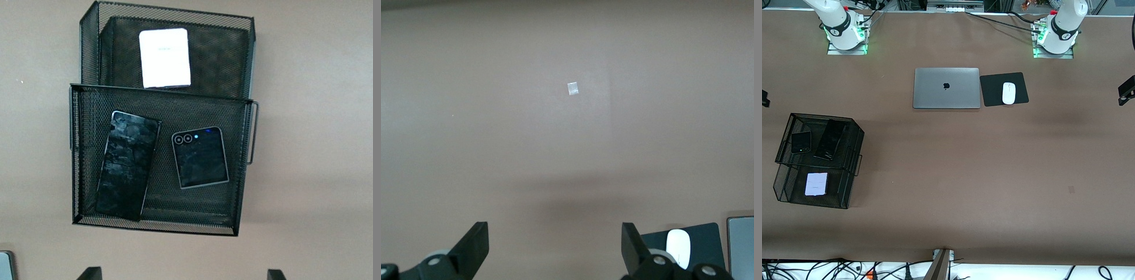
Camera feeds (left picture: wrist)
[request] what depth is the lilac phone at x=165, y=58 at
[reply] ~0.503 m.
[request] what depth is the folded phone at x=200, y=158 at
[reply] ~0.404 m.
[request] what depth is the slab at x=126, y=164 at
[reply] ~0.407 m.
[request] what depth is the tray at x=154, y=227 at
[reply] ~0.414 m.
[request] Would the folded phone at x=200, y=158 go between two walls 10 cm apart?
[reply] Yes.
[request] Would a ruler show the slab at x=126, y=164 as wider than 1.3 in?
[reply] Yes.
